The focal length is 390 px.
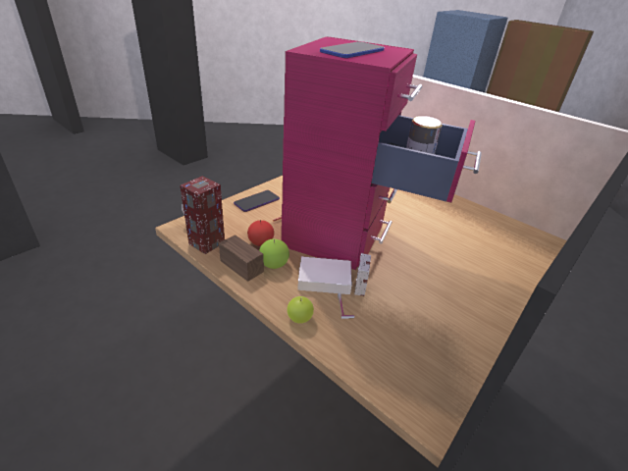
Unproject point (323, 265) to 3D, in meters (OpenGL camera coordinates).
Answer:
(0.025, -0.079, -1.036)

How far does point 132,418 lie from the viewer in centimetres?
145.8

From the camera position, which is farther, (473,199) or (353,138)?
(473,199)

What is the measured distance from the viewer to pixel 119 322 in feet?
5.96

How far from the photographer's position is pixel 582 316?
80.84 inches

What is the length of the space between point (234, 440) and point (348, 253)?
869mm

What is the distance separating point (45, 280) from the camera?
6.580 ft

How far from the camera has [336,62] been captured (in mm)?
808

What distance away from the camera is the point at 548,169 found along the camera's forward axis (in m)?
1.22

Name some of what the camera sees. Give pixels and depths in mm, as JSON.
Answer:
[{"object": "phone", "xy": [351, 49], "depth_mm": 861}, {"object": "box", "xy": [325, 276], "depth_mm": 1002}]

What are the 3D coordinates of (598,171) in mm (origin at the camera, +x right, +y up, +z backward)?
(823, 186, -1137)

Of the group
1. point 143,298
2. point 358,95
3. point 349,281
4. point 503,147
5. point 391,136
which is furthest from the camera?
point 143,298

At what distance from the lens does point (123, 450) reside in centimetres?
136.4

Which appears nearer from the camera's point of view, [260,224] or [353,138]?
[353,138]

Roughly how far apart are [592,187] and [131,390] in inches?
69.31

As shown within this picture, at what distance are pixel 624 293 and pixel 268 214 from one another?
7.111 ft

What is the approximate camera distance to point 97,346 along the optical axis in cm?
170.2

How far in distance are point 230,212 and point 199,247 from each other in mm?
215
